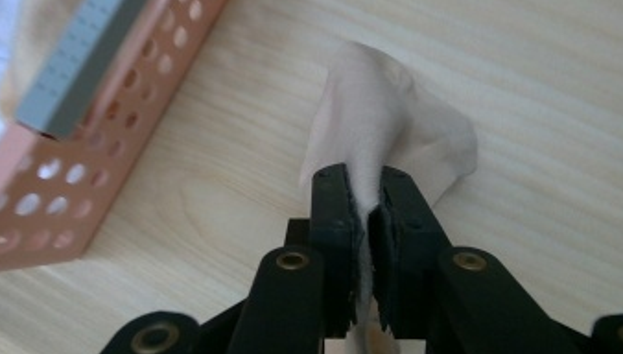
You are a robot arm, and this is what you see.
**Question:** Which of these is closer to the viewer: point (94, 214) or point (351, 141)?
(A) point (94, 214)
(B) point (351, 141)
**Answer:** (B) point (351, 141)

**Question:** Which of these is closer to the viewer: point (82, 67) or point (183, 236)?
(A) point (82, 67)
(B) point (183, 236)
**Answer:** (A) point (82, 67)

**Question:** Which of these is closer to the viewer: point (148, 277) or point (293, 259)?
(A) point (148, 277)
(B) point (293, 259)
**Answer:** (B) point (293, 259)

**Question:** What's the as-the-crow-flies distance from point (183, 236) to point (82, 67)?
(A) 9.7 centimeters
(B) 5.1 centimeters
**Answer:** (A) 9.7 centimeters

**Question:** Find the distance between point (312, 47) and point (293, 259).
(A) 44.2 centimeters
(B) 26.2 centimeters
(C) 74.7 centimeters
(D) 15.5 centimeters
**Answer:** (D) 15.5 centimeters

